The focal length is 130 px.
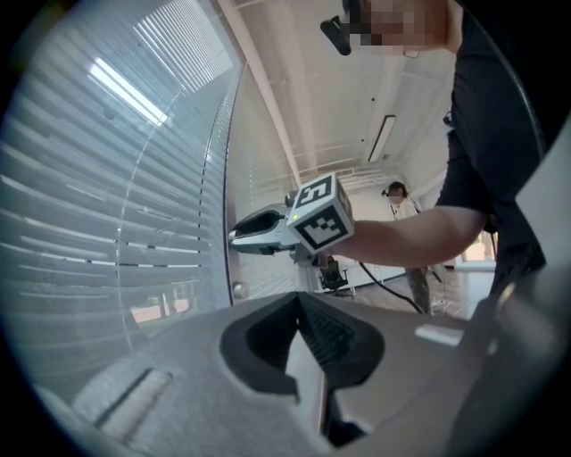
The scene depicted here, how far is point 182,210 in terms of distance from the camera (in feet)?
0.568

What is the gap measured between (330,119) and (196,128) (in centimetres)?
276.8

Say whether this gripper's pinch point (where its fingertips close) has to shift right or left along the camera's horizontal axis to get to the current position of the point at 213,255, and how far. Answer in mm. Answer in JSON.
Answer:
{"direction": "left", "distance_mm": 141}

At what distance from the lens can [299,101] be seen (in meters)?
1.739

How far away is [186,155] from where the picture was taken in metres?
0.186

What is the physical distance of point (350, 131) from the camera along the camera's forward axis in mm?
2338

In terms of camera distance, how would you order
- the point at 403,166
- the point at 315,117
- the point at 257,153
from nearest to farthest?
the point at 257,153, the point at 315,117, the point at 403,166

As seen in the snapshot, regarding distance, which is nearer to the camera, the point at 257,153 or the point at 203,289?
the point at 203,289

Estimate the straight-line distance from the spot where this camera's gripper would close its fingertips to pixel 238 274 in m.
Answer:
0.188

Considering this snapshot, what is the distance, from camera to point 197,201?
20.6cm

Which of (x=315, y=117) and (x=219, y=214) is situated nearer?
(x=219, y=214)

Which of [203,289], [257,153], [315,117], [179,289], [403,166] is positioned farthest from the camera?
[403,166]

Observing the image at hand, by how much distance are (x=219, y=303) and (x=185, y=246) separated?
0.115 m

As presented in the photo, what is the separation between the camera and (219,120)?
0.291 m

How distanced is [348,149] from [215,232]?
351.9 cm

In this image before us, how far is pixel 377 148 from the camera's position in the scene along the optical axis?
7.245 ft

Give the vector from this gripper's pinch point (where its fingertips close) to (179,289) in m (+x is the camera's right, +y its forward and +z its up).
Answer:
(-0.154, 0.032, -0.032)

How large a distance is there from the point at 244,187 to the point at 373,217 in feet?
11.967

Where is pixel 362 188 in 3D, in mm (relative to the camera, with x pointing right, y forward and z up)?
(2037, 3387, 1020)

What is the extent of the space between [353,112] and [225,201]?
2.942m

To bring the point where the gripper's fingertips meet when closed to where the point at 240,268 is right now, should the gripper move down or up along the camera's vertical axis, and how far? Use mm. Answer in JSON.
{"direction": "down", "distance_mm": 36}

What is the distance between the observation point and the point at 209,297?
0.184m

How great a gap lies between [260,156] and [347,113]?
252.5cm

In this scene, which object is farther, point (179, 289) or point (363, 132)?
point (363, 132)

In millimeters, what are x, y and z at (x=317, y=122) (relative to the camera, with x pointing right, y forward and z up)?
(536, 2160, 1949)

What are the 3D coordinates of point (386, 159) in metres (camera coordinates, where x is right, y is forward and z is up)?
(2.617, 2.927, 1.777)

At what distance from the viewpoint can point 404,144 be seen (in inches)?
92.84
